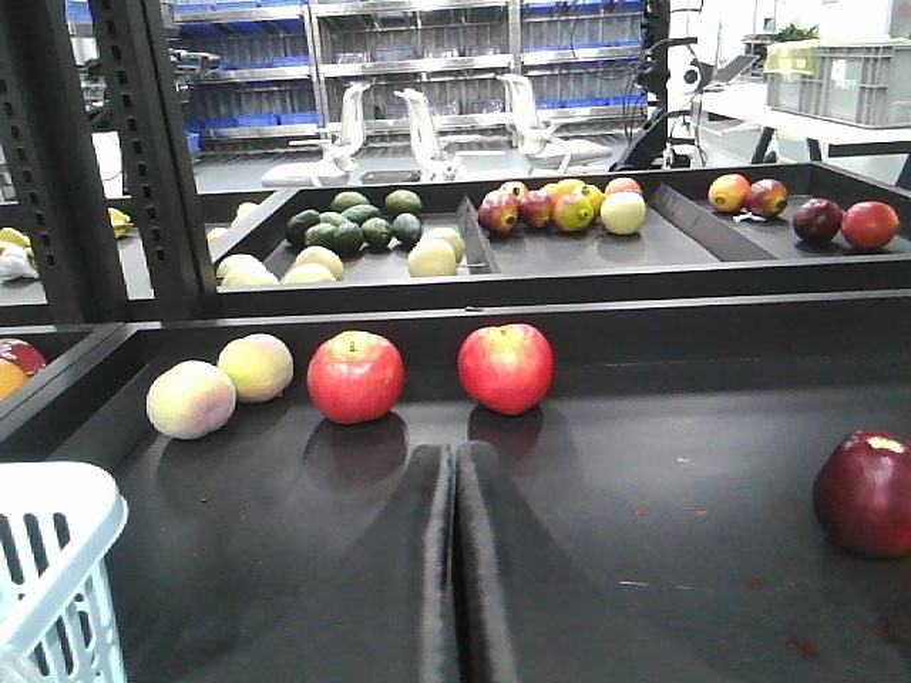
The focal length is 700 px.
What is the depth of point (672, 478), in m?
0.603
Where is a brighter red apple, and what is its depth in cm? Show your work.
Position in the image: (356, 373)
Edge pixels: (308, 377), (404, 377)
Span in the image = 404 - 308 = 96 px
Real span ~ 9.7 cm
Distance from the camera = focal length * real span / span in the image = 700 * 9.7 / 96 = 70.7 cm
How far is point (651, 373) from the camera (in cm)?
79.6
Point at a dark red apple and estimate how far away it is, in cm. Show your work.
Position in the image: (861, 491)
Edge pixels: (861, 431), (861, 554)
Span in the image = 554 - 431 = 123 px
Real span ~ 8.3 cm
Distance from the camera = focal length * real span / span in the image = 700 * 8.3 / 123 = 47.2 cm
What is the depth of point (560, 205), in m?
1.359
